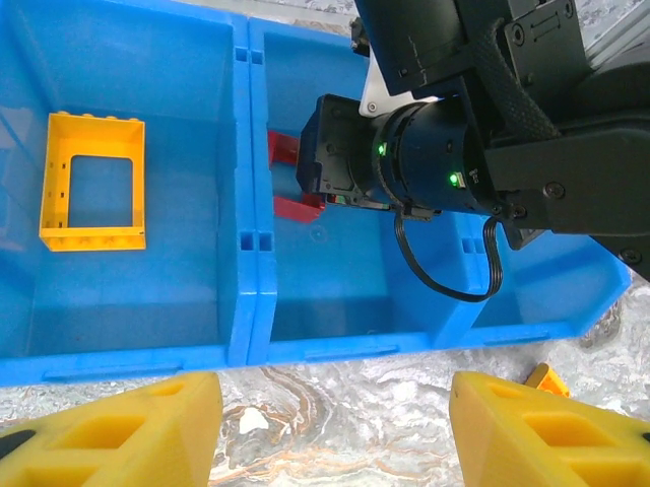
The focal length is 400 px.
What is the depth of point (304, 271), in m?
0.35
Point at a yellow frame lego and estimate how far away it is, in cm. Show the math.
Pixel: (92, 183)
Edges: (92, 116), (92, 250)
Size in pixels = 250 − 116 = 134 px
Physical size ≈ 10.2 cm
Distance from the camera = focal length × physical size ÷ size in pixels = 400 × 10.2 ÷ 134 = 30.4 cm
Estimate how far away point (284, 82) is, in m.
0.33
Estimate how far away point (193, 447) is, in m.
0.08
